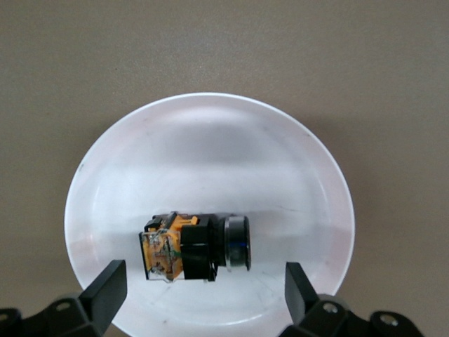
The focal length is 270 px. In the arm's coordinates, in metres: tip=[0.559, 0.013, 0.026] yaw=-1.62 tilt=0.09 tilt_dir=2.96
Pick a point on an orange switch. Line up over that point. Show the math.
Orange switch: at (196, 247)
Going straight down, the gripper lands at: (208, 268)
Error right in the image ≈ -0.007 m
Error up in the image ≈ 0.015 m
Image right, in the arm's axes = (cos(yaw), sin(yaw)) = (cos(-1.62), sin(-1.62)) = (-0.049, -0.999)
Image up, in the arm's axes = (-sin(yaw), cos(yaw)) = (0.999, -0.049)
Move = error right × image right + error up × image up = -0.007 × (-0.049, -0.999) + 0.015 × (0.999, -0.049) = (0.015, 0.006) m
New position = tip + move = (0.559, 0.013) + (0.015, 0.006) = (0.574, 0.019) m
Distance to move = √(0.015² + 0.006²) = 0.016 m
Lined up before the move (within 0.02 m)? 0.016 < 0.02, so yes
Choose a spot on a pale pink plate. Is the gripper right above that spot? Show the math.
Pale pink plate: at (210, 133)
Going straight down, the gripper lands at: (208, 268)
Error right in the image ≈ 0.001 m
Error up in the image ≈ 0.079 m
Image right, in the arm's axes = (cos(yaw), sin(yaw)) = (cos(-1.62), sin(-1.62)) = (-0.049, -0.999)
Image up, in the arm's axes = (-sin(yaw), cos(yaw)) = (0.999, -0.049)
Move = error right × image right + error up × image up = 0.001 × (-0.049, -0.999) + 0.079 × (0.999, -0.049) = (0.079, -0.005) m
New position = tip + move = (0.559, 0.013) + (0.079, -0.005) = (0.638, 0.008) m
Distance to move = √(0.079² + (-0.005)²) = 0.079 m
Lined up (within 0.02 m)? 0.079 ≥ 0.02, so no
